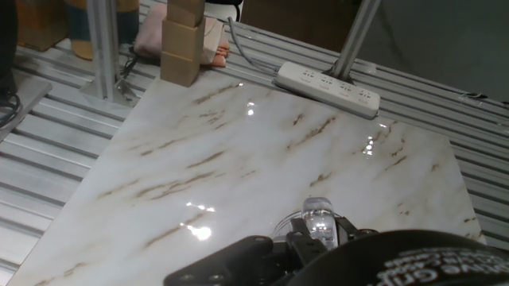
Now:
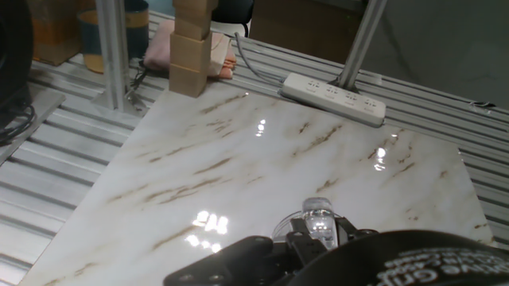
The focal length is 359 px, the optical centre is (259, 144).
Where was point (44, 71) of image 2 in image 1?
[29, 58]
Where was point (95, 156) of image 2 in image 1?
[84, 150]
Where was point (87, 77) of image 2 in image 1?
[75, 64]
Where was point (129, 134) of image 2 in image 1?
[119, 126]
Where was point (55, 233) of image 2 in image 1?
[43, 232]
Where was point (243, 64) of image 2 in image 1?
[237, 51]
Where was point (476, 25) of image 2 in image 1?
[470, 11]
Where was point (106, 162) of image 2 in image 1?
[96, 156]
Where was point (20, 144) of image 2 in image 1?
[5, 137]
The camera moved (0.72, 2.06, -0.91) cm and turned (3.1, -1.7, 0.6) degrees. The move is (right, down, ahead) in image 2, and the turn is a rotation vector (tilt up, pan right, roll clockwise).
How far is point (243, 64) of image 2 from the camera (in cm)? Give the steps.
Same point in image 1: (237, 51)
Lens distortion: small
Without the rotation = (237, 51) rotated by (-3.1, 1.7, -0.6) degrees = (247, 72)
Parallax in y = 72 - 64 = 8 px, too small to triangulate
Depth by eye ≈ 85.8 cm
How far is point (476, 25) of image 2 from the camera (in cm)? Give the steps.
Same point in image 1: (470, 11)
Lens distortion: small
Without the rotation = (470, 11) rotated by (-3.1, 1.7, -0.6) degrees = (479, 28)
Parallax in x = 479 - 476 = 3 px, too small to triangulate
Depth by eye ≈ 173.7 cm
